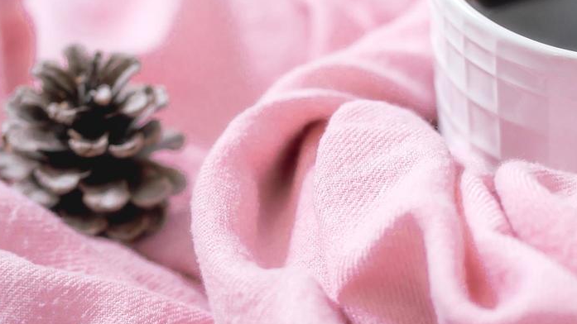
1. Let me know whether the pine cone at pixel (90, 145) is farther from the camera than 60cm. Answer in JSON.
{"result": false}
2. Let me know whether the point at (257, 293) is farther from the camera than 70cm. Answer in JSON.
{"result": false}
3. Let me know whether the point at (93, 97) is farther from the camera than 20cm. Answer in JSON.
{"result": true}
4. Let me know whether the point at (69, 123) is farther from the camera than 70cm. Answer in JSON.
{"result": false}
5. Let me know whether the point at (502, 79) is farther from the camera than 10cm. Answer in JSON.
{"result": true}
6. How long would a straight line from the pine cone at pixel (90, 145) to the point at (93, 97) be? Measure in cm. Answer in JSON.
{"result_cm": 1.1}
